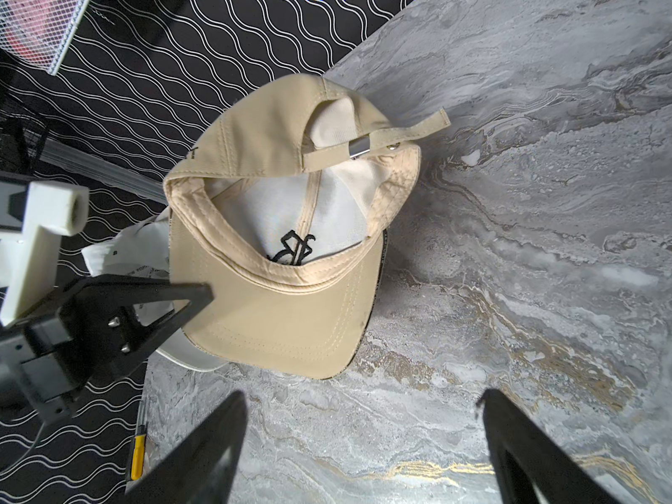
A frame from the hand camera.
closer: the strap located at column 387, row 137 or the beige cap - The strap.
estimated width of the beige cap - 18.5 centimetres.
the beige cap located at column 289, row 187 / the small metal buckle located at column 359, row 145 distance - 9.3 centimetres.
